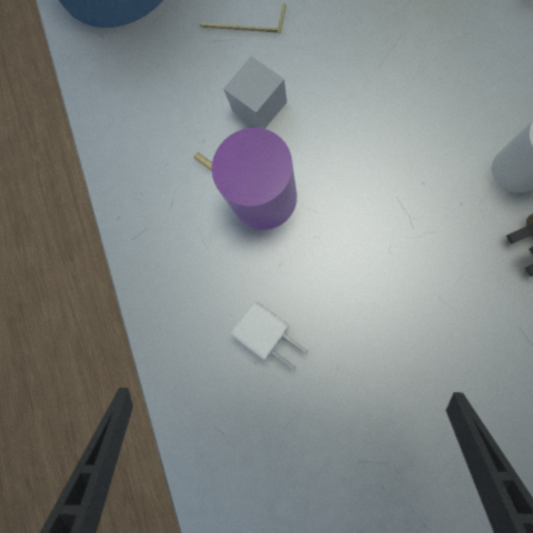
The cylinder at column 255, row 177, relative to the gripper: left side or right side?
left

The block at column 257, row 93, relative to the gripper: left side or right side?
left

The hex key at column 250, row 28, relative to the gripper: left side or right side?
left

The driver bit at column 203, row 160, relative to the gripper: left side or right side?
left

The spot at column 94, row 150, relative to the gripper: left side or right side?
left

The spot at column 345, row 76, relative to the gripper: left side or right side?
right

